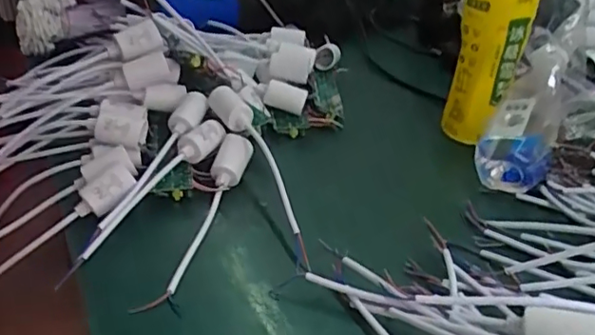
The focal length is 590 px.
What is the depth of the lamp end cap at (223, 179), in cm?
49.1
